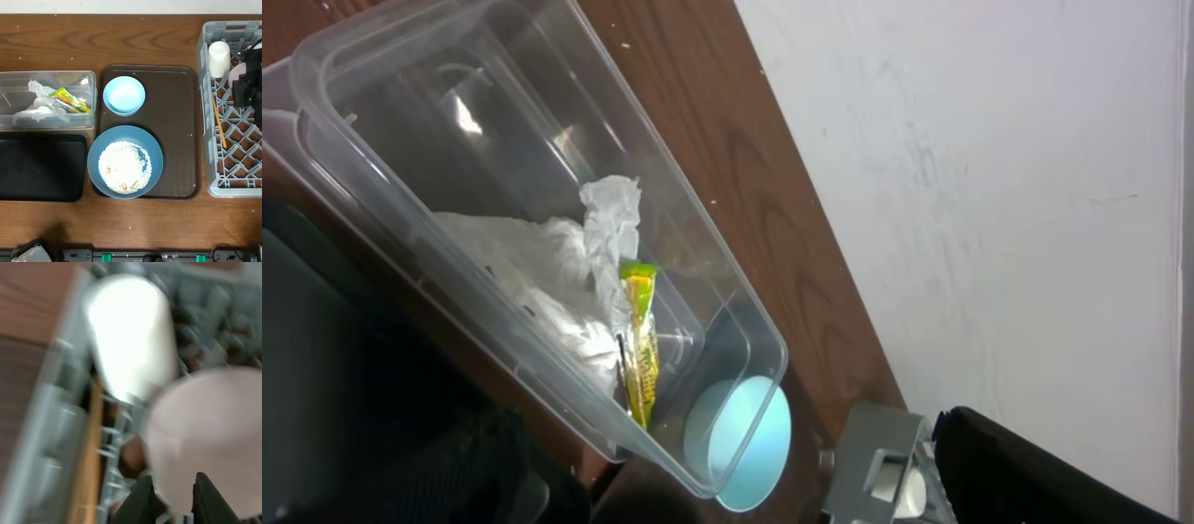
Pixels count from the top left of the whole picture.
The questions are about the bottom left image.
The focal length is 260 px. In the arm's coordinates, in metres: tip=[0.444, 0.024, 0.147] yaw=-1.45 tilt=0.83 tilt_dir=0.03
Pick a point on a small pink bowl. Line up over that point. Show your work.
Small pink bowl: pixel (226, 439)
Going straight down, the gripper lands at: (152, 503)
Error right in the image ≈ 0.042 m
Error up in the image ≈ 0.037 m
Image right, in the arm's axes = (cos(yaw), sin(yaw)) = (cos(-1.45), sin(-1.45)) = (0.121, -0.993)
Image up, in the arm's axes = (-sin(yaw), cos(yaw)) = (0.993, 0.121)
Move = error right × image right + error up × image up = 0.042 × (0.121, -0.993) + 0.037 × (0.993, 0.121) = (0.042, -0.037) m
New position = tip + move = (0.444, 0.024) + (0.042, -0.037) = (0.486, -0.013) m
Distance to move = √(0.042² + (-0.037)²) = 0.056 m
Already lined up (within 0.02 m)? 0.056 ≥ 0.02, so no
